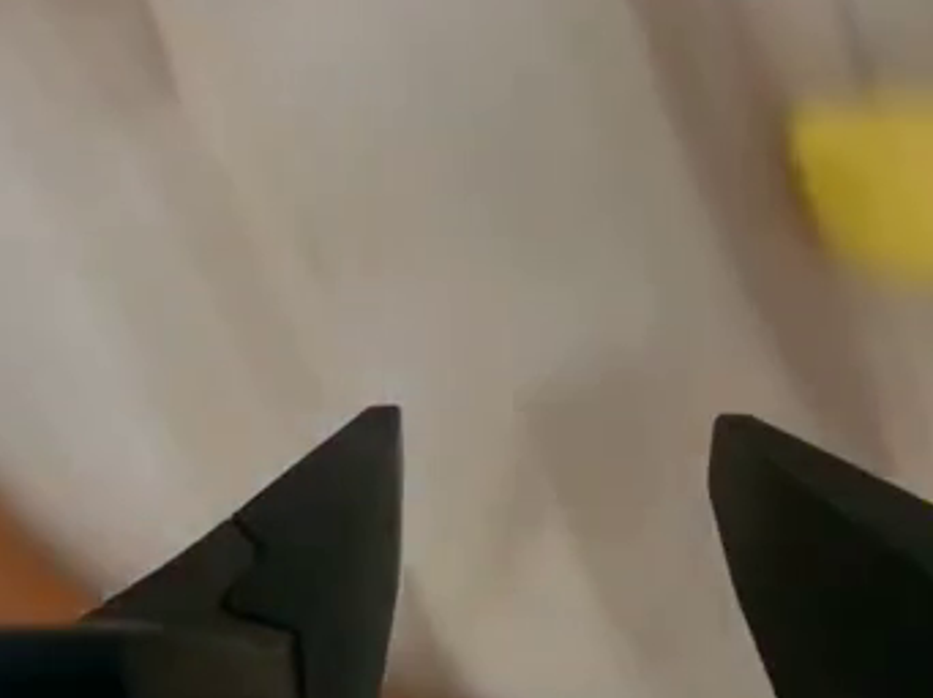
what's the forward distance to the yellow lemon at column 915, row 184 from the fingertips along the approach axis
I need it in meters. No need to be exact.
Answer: 0.10 m
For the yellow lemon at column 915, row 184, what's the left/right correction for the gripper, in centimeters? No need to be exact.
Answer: 9 cm to the right
